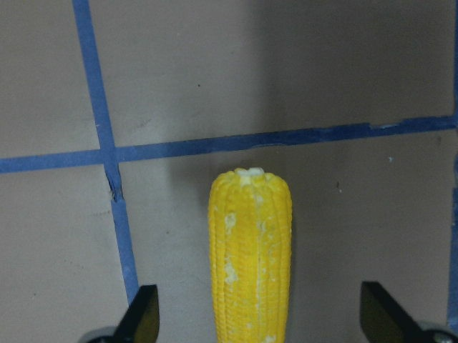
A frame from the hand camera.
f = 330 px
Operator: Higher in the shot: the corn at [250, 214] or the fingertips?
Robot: the corn at [250, 214]
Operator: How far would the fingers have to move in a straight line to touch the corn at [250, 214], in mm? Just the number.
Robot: 41
